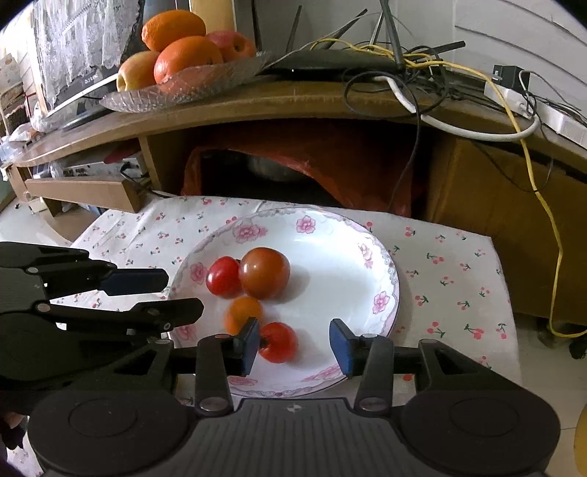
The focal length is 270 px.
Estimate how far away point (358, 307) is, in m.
0.21
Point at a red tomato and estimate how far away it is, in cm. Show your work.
Position in the image: (278, 337)
Opposite edges: (277, 363), (280, 322)
Apparent size = √((280 - 277)² + (363 - 322)²) = 41 px
Actual size ≈ 2.9 cm
Distance from the camera = focal length · actual size / apparent size = 270 · 2.9 / 41 = 19.1 cm
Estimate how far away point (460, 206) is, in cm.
27.4
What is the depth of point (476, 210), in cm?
26.6
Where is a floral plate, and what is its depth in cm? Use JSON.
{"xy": [343, 272], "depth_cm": 23.6}
